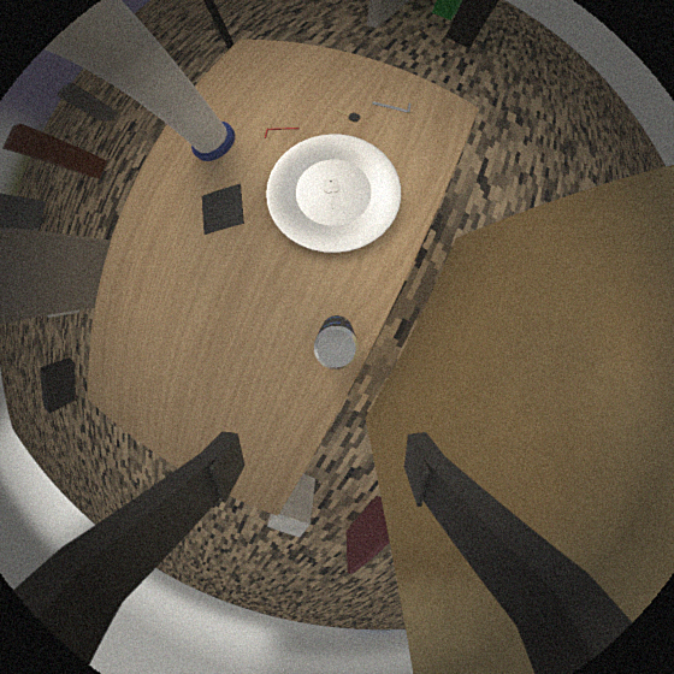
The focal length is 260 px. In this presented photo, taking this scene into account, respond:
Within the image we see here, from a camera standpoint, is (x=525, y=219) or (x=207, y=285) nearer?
(x=207, y=285)

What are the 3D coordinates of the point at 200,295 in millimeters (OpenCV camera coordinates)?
(-250, -76, 418)

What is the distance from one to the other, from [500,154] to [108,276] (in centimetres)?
192.8

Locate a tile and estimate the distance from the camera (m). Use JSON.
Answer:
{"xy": [223, 208], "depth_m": 0.387}

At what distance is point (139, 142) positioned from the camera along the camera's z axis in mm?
1029

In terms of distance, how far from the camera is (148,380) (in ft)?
1.476

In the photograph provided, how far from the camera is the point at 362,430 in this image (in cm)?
136.6

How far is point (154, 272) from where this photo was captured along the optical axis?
40.9 cm

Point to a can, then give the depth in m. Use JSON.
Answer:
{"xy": [336, 343], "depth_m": 0.296}

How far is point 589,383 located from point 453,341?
0.555 metres

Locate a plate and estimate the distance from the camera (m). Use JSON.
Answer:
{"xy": [354, 199], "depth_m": 0.384}

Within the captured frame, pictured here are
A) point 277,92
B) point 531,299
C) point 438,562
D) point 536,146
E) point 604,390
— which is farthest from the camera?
point 536,146

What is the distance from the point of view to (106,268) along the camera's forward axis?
40.4 centimetres

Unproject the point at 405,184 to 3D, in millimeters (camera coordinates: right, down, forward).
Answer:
(119, -266, 382)

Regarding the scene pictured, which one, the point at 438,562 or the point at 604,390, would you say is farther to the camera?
the point at 438,562

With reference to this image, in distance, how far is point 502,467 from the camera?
0.382 meters

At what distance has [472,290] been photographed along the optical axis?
822mm

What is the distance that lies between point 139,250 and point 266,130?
1.153 ft

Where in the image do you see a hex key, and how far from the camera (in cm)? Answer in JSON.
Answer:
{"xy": [392, 107], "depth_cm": 34.5}

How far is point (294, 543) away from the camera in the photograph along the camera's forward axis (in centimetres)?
157.7

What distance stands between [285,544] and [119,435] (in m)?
1.618
